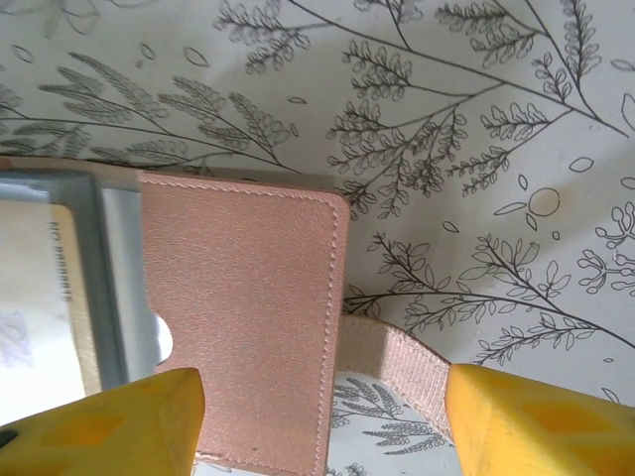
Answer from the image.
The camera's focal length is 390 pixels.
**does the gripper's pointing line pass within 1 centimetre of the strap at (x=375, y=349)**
No

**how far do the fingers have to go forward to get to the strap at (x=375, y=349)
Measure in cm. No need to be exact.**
3 centimetres

